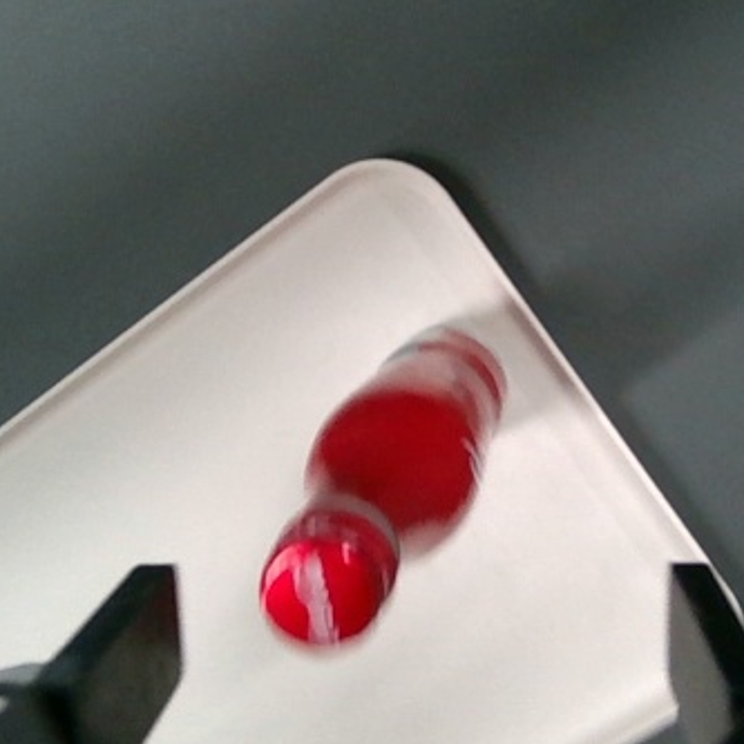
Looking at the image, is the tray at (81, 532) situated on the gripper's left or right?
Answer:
Left.
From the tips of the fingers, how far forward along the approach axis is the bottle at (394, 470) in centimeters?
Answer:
About 7.6cm.
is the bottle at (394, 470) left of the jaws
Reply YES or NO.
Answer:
YES.
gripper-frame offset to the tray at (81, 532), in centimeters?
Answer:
Left: 16.4cm / down: 8.5cm / forward: 21.7cm.
